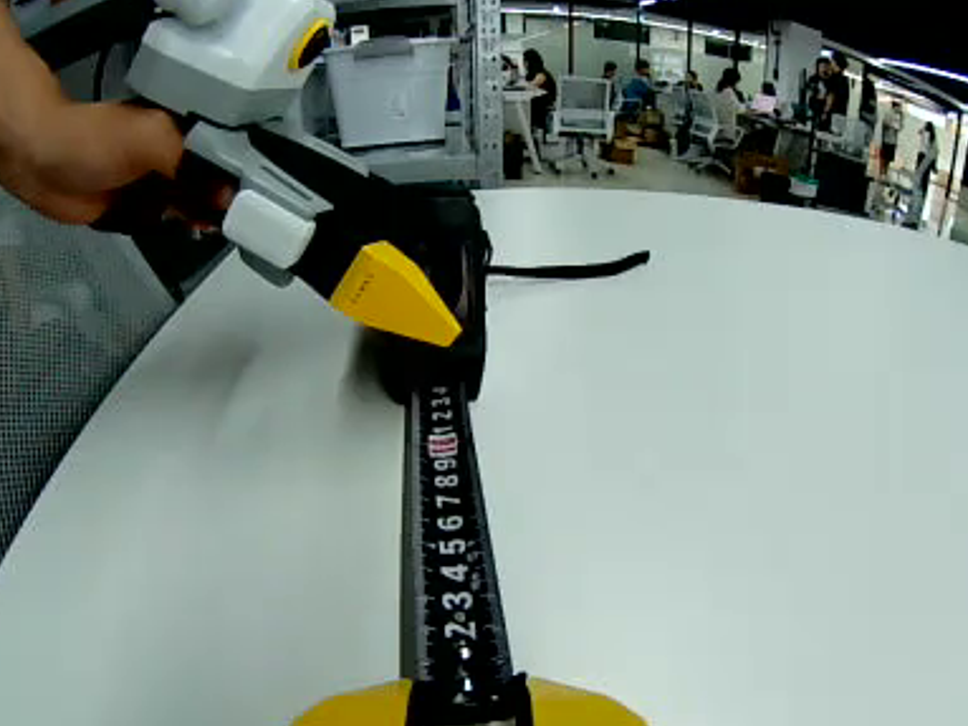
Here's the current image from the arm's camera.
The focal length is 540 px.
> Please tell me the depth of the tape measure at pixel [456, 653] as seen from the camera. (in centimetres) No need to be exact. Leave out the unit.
12
